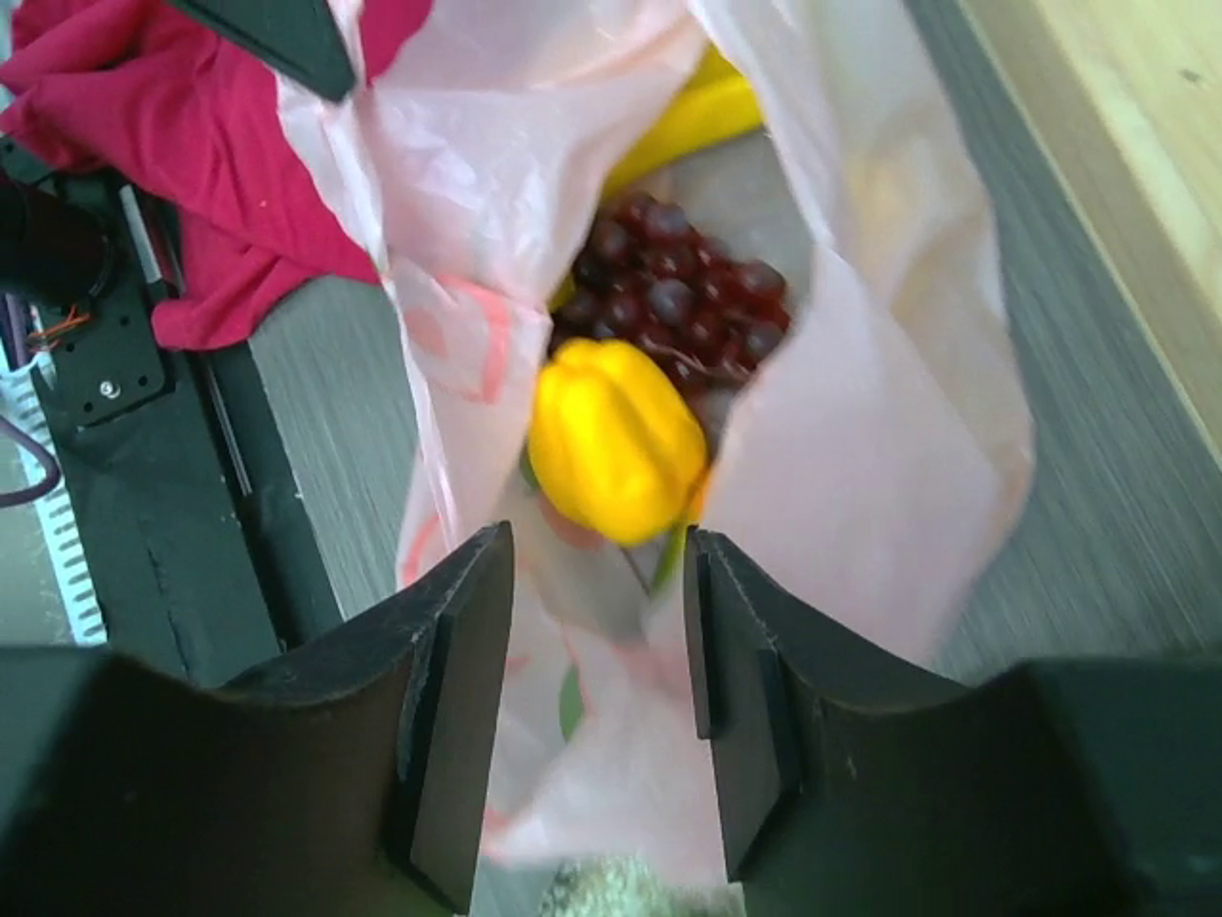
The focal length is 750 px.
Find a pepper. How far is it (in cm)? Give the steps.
Position in the image: (615, 440)
Endpoints: (550, 359), (671, 528)
Apparent span = √((671 − 550)² + (528 − 359)²) = 208 px
True span ≈ 9.1 cm
Depth = focal length × true span / apparent span = 750 × 9.1 / 208 = 32.8 cm
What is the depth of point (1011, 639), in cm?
35.8
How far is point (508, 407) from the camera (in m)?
0.312
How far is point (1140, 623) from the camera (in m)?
0.348
